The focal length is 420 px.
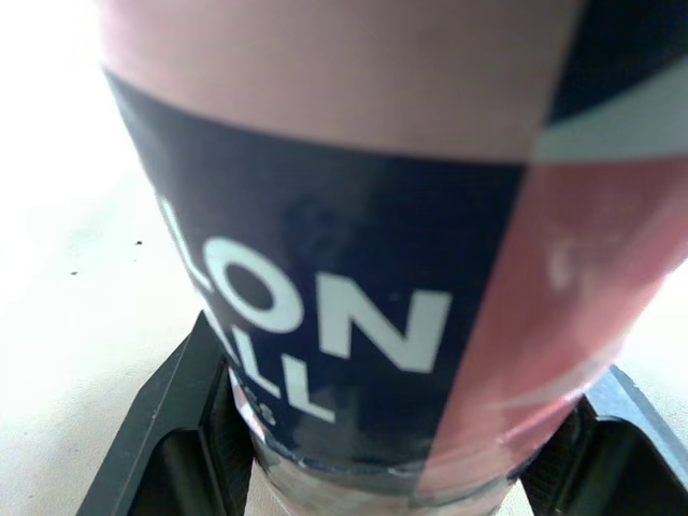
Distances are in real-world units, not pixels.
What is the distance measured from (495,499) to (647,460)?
0.94 inches

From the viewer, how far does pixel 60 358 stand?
0.111 m

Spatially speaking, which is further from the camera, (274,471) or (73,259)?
(73,259)

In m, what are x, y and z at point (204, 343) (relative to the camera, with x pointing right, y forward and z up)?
(-0.023, 0.070, -0.014)

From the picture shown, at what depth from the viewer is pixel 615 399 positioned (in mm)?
62

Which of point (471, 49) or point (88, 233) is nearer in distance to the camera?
point (471, 49)

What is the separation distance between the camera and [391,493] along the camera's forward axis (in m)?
0.061

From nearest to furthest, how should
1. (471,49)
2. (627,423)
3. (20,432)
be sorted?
(471,49) → (627,423) → (20,432)

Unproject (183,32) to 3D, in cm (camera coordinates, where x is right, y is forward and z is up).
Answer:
(-1.4, 3.7, 2.0)

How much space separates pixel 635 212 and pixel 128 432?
69mm

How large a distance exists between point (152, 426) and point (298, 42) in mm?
54

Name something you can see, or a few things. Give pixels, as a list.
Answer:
- tube [354, 269]

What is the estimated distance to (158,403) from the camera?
62 millimetres

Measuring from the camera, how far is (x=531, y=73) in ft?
0.115

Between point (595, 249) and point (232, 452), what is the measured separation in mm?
60

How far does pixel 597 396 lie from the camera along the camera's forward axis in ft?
0.204

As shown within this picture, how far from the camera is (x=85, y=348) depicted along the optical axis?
0.113 m

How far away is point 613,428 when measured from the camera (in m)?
0.060
